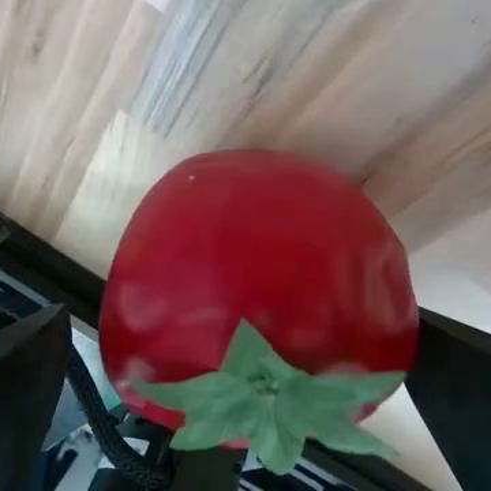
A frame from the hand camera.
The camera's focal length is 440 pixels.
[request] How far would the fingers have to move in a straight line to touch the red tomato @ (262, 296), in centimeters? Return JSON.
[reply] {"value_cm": 3.4}
